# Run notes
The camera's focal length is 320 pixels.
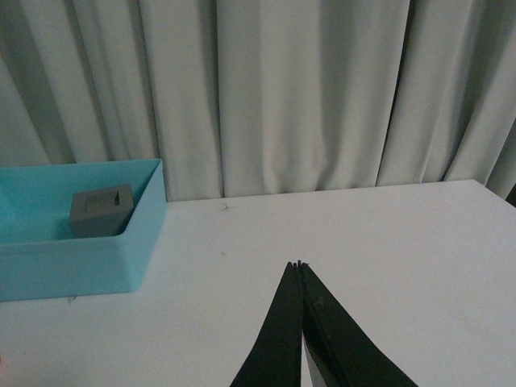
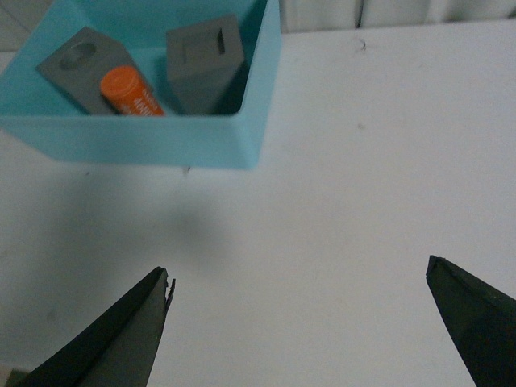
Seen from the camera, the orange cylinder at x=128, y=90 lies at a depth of 0.361 meters.
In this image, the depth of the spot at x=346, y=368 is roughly 0.276 meters.
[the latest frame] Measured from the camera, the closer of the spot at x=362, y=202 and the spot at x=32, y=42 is the spot at x=362, y=202.
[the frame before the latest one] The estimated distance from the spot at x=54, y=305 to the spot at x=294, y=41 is 0.523 meters.
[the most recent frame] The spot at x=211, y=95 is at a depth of 0.378 meters.
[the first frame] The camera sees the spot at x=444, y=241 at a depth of 0.526 meters.
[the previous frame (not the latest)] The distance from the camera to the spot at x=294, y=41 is 0.513 meters.
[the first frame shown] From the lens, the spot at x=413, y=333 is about 0.383 meters away.
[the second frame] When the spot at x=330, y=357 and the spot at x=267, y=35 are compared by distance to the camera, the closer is the spot at x=330, y=357.
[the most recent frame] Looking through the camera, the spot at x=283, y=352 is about 0.289 meters away.
